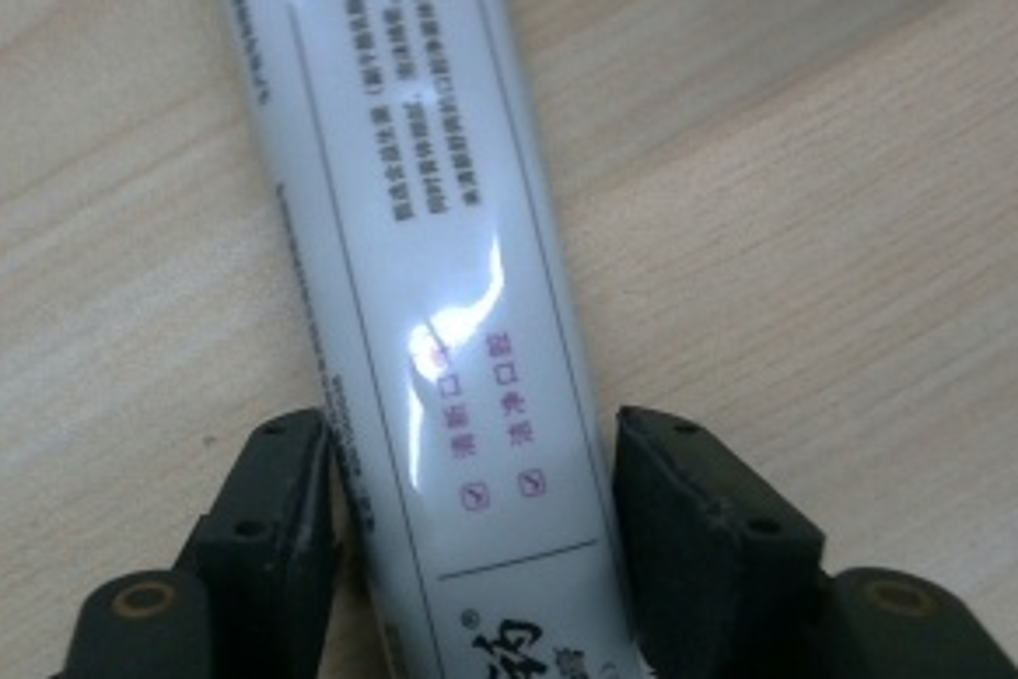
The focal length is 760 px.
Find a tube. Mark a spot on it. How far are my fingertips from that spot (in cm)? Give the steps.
Where the fingertips would meet: pixel (477, 464), depth ≈ 11.4 cm
Tube: pixel (460, 341), depth ≈ 8.3 cm
Forward = object depth - fingertip depth = 8.3 - 11.4 = -3.1 cm
Right of the fingertips ≈ -0.4 cm
Down from the fingertips ≈ -1.5 cm
Straight-line distance = √(forward² + right² + down²) = √((-3.1)² + (-0.4)² + (-1.5)²) = 3.5 cm
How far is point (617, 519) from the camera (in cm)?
8.8
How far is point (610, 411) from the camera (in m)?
0.11
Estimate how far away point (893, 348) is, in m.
0.11
